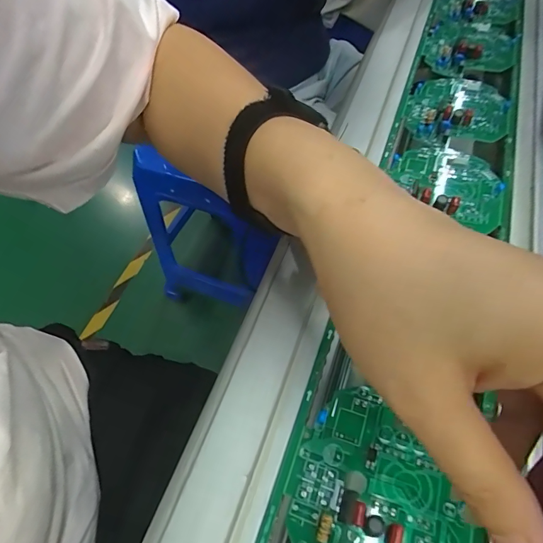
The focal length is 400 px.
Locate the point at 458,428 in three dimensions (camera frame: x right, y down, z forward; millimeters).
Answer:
(54, 45, 114)

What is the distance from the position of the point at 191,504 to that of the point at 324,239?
14.0 cm

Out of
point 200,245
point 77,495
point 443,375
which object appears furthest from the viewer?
point 200,245

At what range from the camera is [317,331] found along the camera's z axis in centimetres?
23.9

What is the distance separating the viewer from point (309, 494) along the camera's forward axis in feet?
0.638

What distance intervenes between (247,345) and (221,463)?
64 millimetres

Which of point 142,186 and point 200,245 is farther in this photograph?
point 200,245

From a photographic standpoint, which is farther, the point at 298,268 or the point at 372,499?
the point at 298,268

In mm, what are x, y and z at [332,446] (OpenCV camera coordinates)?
(32, 90, 206)

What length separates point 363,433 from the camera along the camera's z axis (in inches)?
8.19

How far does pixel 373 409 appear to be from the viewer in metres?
0.215

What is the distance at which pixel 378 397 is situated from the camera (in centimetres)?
21.7

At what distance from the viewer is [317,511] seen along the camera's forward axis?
190 millimetres

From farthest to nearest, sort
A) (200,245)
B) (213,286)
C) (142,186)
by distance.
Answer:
(200,245)
(213,286)
(142,186)

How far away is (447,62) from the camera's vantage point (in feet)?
1.310

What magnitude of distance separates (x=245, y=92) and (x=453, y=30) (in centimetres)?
32.3

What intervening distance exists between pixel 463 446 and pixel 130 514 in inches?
13.84

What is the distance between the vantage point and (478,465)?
0.113 metres

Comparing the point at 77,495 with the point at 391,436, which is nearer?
the point at 391,436

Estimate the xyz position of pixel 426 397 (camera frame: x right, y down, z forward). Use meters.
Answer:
(0.045, 0.036, 0.114)

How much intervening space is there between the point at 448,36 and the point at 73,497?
1.823 ft

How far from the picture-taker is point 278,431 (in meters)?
0.207
